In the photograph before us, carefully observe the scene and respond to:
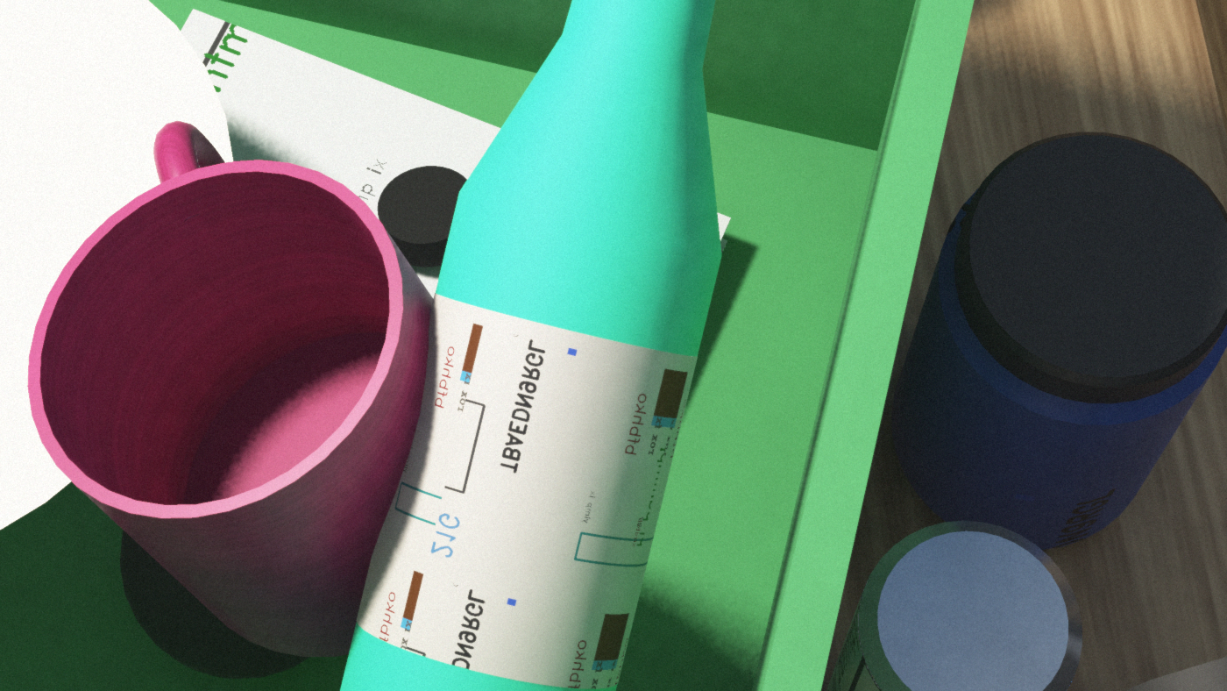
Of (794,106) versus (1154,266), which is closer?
(1154,266)

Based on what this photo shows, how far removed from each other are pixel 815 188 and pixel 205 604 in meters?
0.269

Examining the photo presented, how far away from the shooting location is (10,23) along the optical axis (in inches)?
27.56

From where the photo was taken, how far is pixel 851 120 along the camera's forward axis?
786mm

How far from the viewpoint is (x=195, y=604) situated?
0.680 m

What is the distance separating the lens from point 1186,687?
1.866ft

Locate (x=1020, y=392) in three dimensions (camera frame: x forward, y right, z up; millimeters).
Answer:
(655, 103, -12)

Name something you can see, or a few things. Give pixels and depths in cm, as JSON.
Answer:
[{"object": "jar", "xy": [1062, 337], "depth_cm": 64.2}, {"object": "cap", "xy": [421, 212], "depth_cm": 75.3}]

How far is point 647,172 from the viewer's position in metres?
0.550

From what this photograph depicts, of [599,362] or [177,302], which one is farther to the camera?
[177,302]

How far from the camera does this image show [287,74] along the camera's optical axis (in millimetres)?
787

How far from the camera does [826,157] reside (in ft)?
2.621

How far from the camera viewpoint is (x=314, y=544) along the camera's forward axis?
0.560 m

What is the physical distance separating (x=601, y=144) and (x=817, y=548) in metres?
0.099

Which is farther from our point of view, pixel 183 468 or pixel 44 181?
pixel 44 181

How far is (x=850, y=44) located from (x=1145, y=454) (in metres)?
0.148

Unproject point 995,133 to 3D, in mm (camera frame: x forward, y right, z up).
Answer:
(807, 119, 66)

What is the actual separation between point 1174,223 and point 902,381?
112 mm
